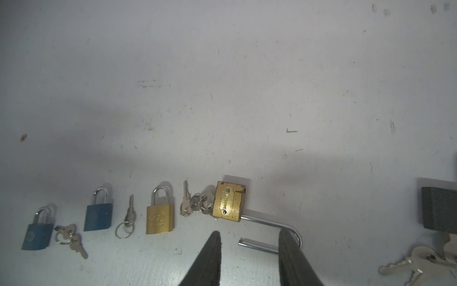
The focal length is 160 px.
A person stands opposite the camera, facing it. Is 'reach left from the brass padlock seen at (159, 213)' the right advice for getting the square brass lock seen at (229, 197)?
yes
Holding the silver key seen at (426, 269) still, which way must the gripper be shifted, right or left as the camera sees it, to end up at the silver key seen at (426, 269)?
right
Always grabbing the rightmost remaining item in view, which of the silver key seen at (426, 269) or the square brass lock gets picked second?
the square brass lock
